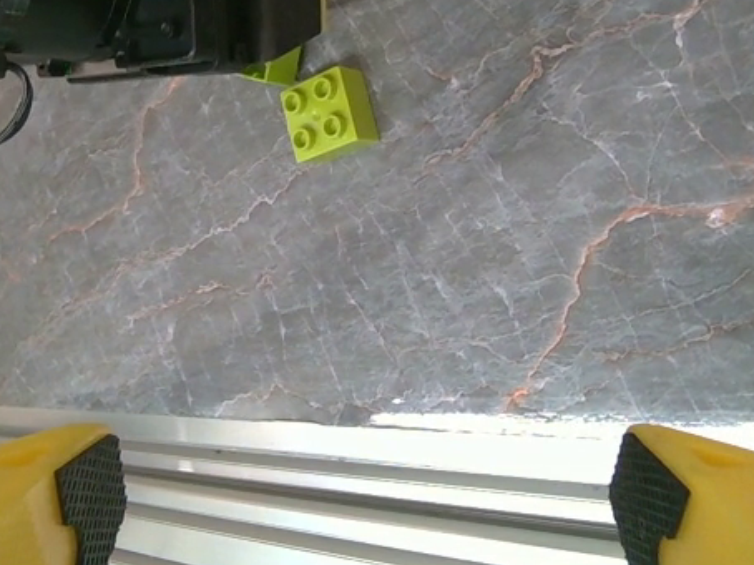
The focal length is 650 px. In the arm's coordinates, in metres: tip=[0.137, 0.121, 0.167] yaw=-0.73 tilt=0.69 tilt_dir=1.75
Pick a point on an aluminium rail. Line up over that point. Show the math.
Aluminium rail: pixel (374, 479)
Spot straight below the gripper: (616, 289)
Offset right in the picture ≈ -0.100 m
Offset up in the picture ≈ -0.094 m
Picture right, in the arm's axes = (cos(yaw), sin(yaw)) = (cos(-0.73), sin(-0.73)) = (0.745, -0.667)
Picture up, in the arm's axes = (-sin(yaw), cos(yaw)) = (0.667, 0.745)
Move = offset right × picture right + offset up × picture up = -0.100 × (0.745, -0.667) + (-0.094) × (0.667, 0.745) = (-0.137, -0.003) m
Goal = tip + move = (0.137, 0.121) + (-0.137, -0.003) = (0.000, 0.118) m
Distance to move = √((-0.137)² + (-0.003)²) = 0.137 m
Lined up already (within 0.02 m)? 0.137 ≥ 0.02, so no
